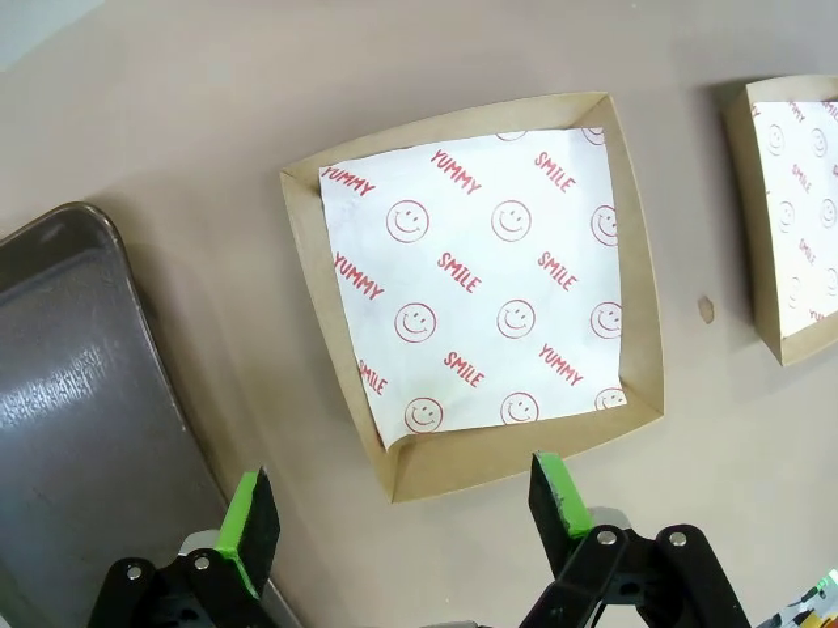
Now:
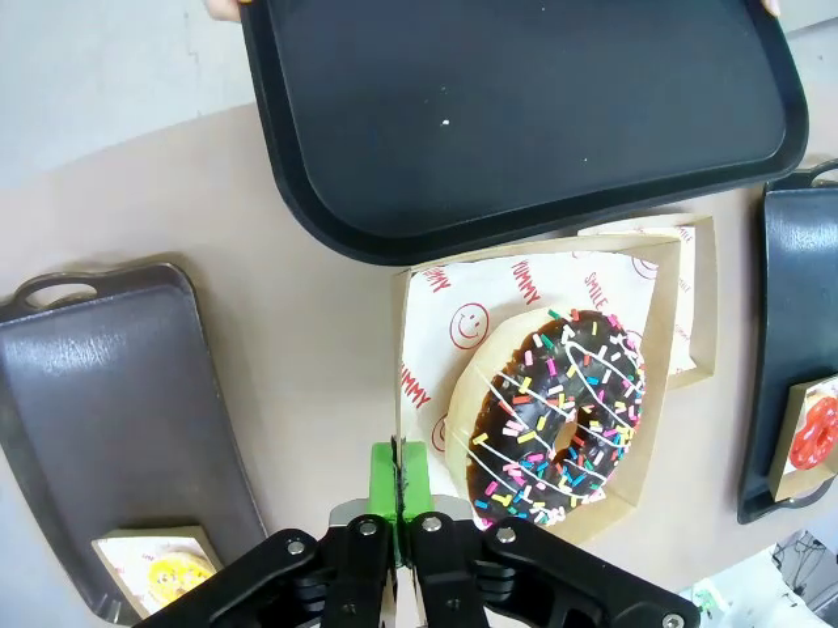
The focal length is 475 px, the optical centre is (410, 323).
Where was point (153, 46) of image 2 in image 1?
out of view
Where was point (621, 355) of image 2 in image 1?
moved
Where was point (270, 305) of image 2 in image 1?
[257, 258]
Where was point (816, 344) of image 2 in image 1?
out of view
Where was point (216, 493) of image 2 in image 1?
hidden
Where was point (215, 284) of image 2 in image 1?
[162, 236]
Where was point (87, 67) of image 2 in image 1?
out of view
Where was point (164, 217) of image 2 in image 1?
[79, 144]
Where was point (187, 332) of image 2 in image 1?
[128, 326]
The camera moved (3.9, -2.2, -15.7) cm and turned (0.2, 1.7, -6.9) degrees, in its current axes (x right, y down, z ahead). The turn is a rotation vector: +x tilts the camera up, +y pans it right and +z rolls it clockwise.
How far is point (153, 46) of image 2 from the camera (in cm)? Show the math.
Same point in image 1: out of view, so can't triangulate
Depth by eye ~ 30.1 cm
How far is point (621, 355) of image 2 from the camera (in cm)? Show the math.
Same point in image 1: it moved, so can't triangulate
Depth by eye ~ 17.1 cm
